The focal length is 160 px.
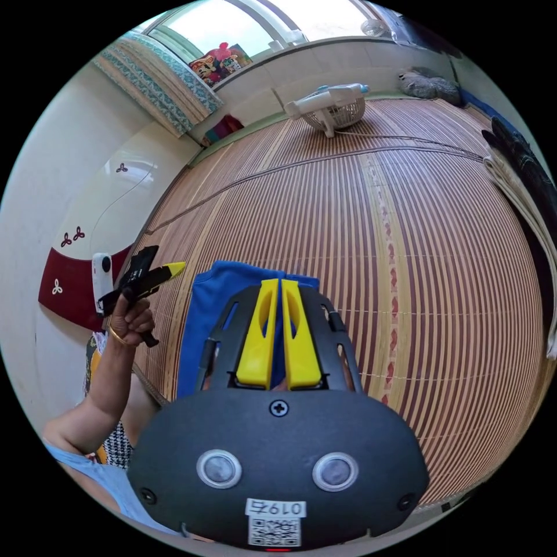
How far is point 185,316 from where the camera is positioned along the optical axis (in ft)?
1.36

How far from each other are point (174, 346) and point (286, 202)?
1.701ft

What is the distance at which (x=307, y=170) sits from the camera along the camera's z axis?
0.42 meters

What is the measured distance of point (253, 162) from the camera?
61.5cm

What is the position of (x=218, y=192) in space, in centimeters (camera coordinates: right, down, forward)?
(-27.8, -41.5, 64.1)

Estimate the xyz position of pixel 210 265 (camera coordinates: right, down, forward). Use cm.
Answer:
(-20.4, -5.7, 45.1)

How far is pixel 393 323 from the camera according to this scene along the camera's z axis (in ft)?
0.67

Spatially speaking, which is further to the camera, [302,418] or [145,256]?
[145,256]

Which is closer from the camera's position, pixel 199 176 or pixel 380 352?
pixel 380 352

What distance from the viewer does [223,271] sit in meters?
0.33

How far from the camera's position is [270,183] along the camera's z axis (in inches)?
18.67

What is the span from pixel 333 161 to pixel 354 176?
0.11 metres

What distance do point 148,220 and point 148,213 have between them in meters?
0.08

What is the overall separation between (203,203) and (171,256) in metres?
0.30

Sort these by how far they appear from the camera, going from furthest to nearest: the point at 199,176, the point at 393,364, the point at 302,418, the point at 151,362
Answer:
the point at 199,176, the point at 151,362, the point at 393,364, the point at 302,418

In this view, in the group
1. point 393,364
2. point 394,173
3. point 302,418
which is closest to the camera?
point 302,418

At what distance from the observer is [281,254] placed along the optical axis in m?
0.35

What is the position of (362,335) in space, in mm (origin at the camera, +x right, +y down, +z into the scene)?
(125, 77, 222)

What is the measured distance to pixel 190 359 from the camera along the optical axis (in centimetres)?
31.3

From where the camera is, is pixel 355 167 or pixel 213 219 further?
pixel 213 219

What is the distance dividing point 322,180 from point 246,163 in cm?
47.6

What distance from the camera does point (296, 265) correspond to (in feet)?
1.05

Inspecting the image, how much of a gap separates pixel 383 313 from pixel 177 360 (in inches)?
19.70
